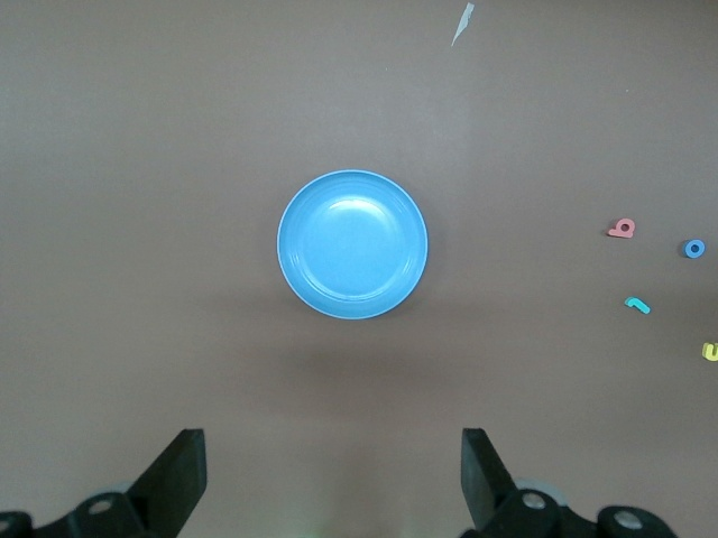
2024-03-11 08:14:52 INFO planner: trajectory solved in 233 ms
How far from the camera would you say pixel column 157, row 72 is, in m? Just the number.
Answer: 0.564
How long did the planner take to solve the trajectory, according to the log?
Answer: The planner took 233 ms to solve the trajectory.
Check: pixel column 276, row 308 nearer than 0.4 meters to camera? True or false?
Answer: False.
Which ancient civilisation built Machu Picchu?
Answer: The Inca
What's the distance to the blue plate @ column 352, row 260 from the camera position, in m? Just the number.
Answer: 0.592
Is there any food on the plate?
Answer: No, it's empty.
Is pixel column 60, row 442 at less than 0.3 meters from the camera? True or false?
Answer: False.
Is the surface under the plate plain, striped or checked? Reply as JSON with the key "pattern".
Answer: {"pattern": "plain"}
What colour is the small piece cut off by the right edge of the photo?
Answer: The small piece at the right edge is yellow.
